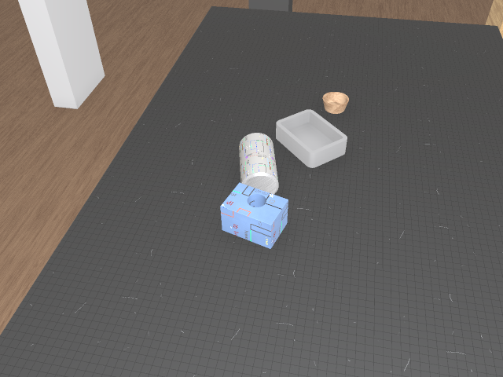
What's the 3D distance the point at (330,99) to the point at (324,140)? 16 centimetres.
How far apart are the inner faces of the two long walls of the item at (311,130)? 8 centimetres.
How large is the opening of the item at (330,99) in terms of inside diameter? 5 centimetres.
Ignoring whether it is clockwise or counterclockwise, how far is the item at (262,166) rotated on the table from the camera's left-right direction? 87 deg.
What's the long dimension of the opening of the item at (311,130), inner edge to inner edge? 11 centimetres.
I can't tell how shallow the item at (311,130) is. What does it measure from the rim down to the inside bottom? 3 centimetres.
